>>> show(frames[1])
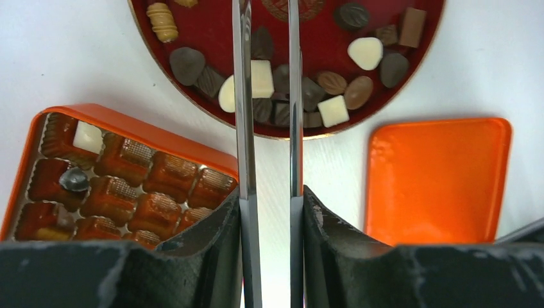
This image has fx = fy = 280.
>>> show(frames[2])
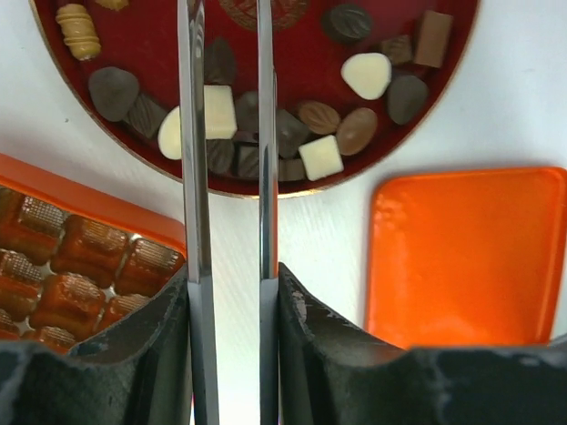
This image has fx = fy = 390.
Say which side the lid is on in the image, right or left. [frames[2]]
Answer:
right
